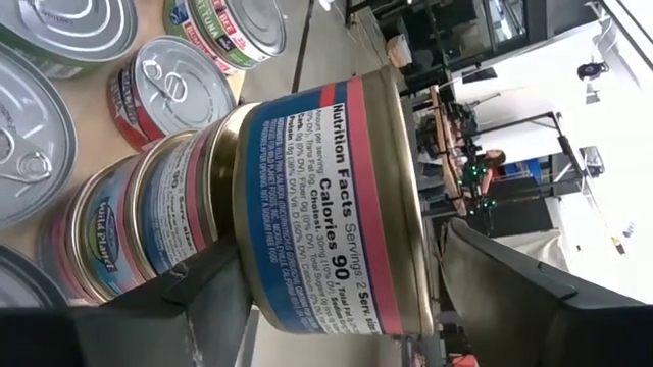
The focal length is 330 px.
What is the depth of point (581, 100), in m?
4.376
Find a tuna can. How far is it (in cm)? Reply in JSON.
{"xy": [328, 219], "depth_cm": 8.4}
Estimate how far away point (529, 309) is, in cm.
6.6
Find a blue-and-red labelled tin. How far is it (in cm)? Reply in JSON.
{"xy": [107, 258], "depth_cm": 13.2}
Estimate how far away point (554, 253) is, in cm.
428.1
